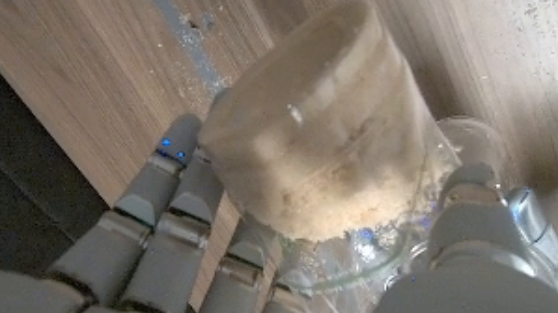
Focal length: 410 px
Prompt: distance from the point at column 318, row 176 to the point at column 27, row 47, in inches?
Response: Around 21.3 inches.

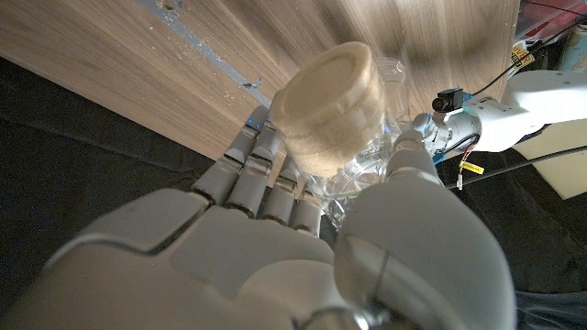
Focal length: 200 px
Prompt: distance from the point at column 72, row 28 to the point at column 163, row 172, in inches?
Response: Around 10.9 inches.

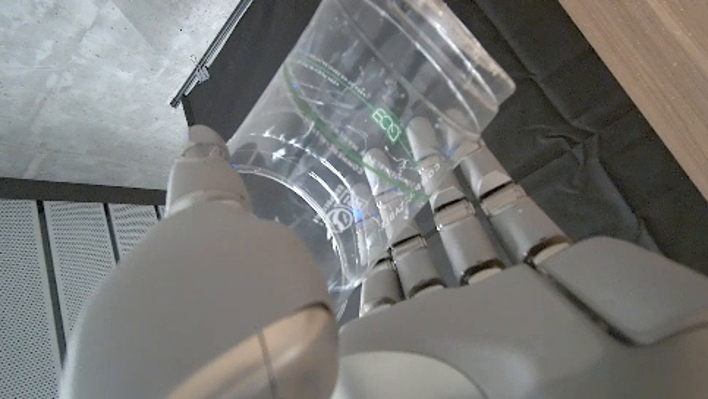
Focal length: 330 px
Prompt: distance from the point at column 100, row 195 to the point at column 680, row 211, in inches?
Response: Around 69.9 inches.

